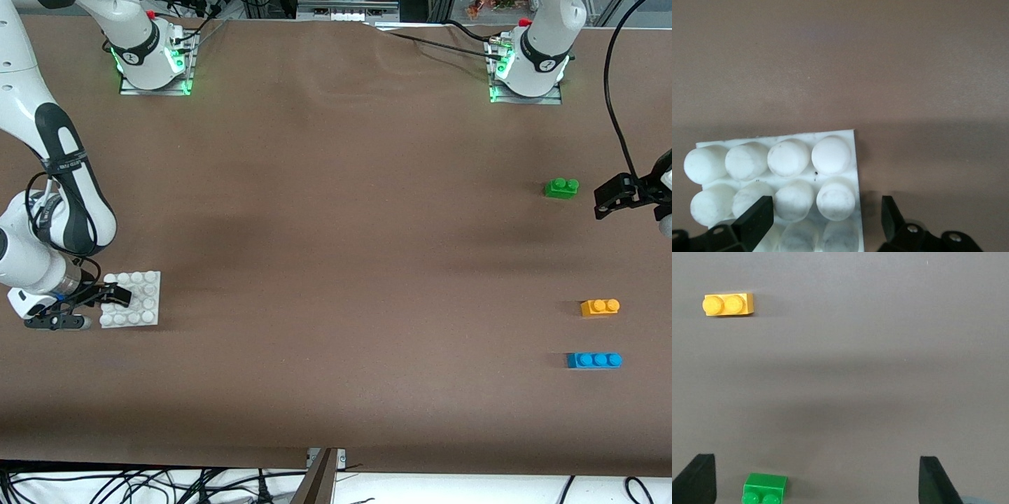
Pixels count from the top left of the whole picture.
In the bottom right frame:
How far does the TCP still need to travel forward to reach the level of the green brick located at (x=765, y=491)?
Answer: around 35.2 centimetres
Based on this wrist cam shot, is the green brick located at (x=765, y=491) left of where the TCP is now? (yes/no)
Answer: yes
